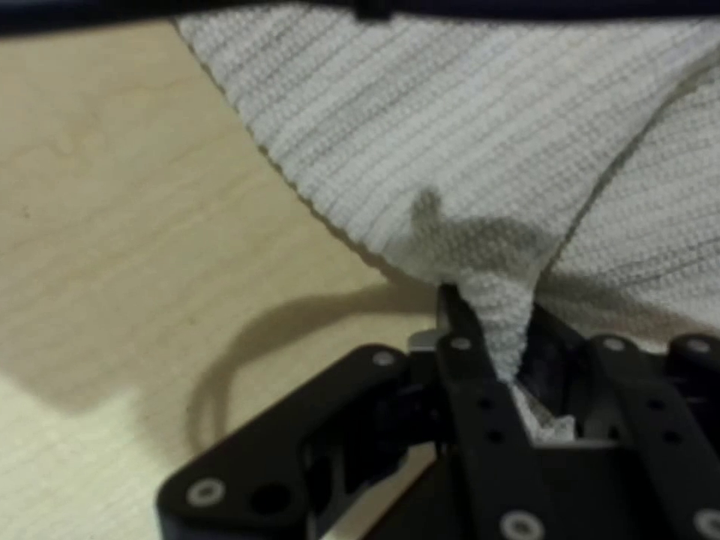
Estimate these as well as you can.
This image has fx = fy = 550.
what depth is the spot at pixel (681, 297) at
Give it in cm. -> 15.6
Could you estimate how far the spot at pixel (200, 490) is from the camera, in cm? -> 8.5
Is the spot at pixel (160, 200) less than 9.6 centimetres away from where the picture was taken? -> No
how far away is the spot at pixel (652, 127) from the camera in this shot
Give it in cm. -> 15.0
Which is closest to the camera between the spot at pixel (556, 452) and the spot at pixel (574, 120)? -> spot at pixel (556, 452)
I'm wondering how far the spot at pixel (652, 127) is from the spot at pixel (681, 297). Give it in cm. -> 5.0
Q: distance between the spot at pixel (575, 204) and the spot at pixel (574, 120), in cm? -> 2.3
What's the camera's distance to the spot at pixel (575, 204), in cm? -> 15.2
